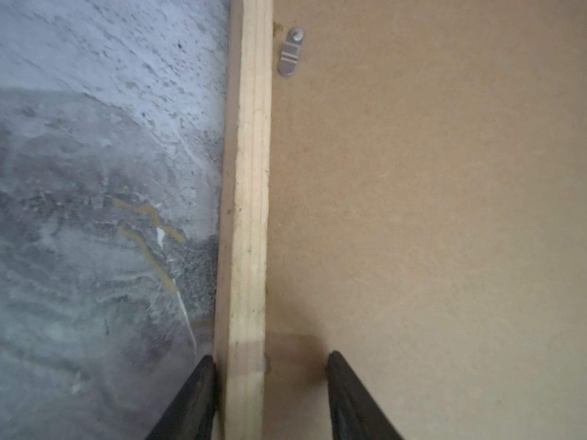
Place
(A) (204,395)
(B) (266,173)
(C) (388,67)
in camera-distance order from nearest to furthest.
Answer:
(A) (204,395)
(B) (266,173)
(C) (388,67)

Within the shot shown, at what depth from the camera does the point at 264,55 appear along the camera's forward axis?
10.3 centimetres

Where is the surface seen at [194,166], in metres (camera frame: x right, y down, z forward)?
(-0.043, -0.021, 0.104)

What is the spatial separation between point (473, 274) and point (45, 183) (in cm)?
16.9

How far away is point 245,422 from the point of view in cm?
7.8

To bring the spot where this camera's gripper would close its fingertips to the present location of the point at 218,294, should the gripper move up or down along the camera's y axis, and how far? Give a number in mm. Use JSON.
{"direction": "up", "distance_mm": 26}

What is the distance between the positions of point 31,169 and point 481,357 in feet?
0.604

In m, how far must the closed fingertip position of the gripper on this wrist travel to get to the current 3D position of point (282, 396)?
0.014

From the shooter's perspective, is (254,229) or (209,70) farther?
(209,70)

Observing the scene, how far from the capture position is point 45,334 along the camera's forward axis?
0.073 meters

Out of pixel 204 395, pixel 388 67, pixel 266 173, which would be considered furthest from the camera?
pixel 388 67

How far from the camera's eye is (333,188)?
109 millimetres

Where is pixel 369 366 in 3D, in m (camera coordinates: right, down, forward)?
(0.031, 0.057, 0.104)

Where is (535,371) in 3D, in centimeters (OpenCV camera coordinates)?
(10.2, 6.0, 11.3)

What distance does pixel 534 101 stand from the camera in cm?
13.2

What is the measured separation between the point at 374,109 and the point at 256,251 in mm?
80

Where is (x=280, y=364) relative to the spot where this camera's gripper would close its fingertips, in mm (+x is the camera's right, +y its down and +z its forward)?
(4, 1, 6)

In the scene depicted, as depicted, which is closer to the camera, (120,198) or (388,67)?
(120,198)

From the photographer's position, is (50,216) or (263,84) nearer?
(50,216)

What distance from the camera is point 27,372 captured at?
7.0 centimetres

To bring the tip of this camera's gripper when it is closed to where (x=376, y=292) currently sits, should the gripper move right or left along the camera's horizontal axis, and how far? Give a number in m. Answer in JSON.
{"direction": "right", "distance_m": 0.044}

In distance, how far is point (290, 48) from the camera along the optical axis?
0.373 ft

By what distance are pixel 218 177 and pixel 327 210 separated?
1.97 inches

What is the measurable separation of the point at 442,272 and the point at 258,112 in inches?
3.90

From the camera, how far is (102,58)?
0.297 feet

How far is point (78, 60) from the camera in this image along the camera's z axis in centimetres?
8.6

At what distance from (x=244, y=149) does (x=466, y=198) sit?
0.325ft
